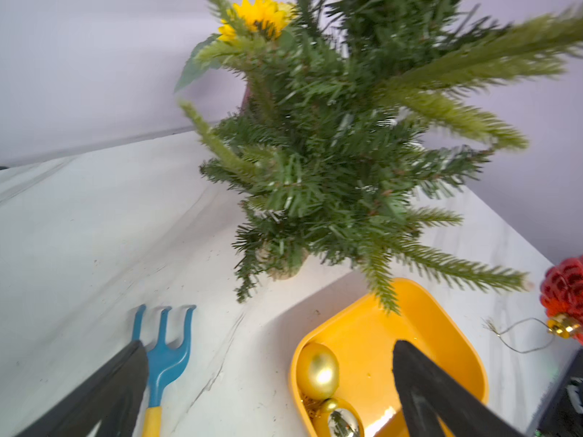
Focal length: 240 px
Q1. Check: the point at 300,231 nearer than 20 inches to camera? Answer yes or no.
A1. Yes

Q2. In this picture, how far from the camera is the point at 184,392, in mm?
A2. Close to 288 millimeters.

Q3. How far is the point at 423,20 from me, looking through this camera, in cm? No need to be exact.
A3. About 15 centimeters from the camera.

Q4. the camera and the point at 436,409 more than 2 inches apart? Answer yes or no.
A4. Yes

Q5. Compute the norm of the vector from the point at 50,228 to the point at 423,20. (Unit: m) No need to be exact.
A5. Around 0.50 meters, point to point.

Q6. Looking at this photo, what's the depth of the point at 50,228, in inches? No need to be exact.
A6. Around 13 inches.

